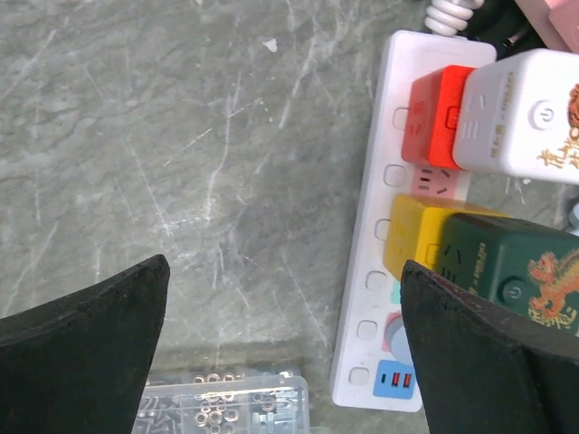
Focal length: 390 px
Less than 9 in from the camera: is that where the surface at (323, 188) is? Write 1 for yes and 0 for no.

0

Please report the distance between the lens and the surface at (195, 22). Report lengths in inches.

12.8 in

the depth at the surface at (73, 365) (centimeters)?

8.7 cm

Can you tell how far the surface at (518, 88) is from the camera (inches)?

6.6 in

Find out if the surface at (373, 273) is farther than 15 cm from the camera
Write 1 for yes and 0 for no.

1

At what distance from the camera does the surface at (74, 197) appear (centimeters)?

33.0 cm

